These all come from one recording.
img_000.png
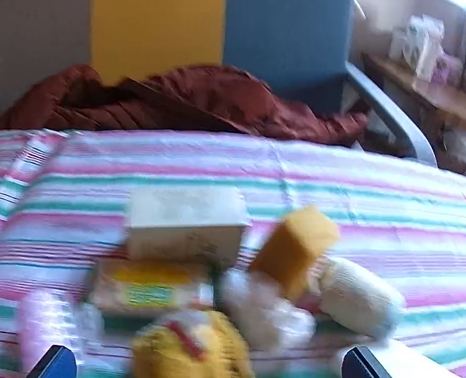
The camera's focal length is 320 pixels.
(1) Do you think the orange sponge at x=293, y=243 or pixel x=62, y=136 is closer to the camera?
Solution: orange sponge at x=293, y=243
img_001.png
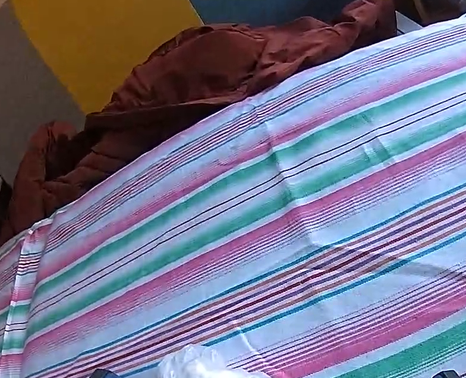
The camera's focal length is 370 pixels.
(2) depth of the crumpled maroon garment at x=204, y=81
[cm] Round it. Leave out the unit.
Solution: 46
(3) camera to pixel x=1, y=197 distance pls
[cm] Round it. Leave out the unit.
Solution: 101
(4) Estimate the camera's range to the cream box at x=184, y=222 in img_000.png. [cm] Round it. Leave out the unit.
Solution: 24
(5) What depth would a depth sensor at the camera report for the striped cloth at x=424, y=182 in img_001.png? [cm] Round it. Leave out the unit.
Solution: 21
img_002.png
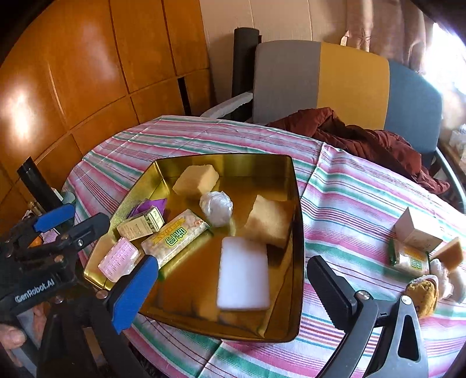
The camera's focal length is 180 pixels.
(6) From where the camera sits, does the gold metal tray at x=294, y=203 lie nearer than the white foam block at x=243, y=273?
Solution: no
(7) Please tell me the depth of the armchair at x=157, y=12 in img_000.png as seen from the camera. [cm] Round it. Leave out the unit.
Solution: 81
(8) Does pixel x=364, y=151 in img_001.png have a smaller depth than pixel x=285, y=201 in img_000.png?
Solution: yes
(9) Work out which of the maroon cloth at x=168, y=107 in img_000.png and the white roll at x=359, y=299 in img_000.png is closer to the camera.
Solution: white roll
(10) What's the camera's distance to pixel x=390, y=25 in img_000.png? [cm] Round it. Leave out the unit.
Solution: 110
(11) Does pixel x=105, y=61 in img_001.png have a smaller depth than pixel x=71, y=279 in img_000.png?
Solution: no
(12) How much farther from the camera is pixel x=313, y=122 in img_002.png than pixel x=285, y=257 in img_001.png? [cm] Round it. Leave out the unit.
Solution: 27
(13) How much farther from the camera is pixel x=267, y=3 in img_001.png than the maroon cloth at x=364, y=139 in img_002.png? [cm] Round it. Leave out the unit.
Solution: 35
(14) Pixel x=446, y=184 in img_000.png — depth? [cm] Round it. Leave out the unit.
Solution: 46
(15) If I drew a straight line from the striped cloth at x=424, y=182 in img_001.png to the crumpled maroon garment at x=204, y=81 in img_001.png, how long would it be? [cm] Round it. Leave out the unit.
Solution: 33
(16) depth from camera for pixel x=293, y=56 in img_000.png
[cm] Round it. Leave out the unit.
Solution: 89
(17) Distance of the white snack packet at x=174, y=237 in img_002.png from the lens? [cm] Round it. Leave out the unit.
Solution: 24
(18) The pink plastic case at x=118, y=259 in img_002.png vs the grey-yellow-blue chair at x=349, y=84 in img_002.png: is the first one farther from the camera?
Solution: no
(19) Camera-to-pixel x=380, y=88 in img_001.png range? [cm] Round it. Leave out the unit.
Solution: 29
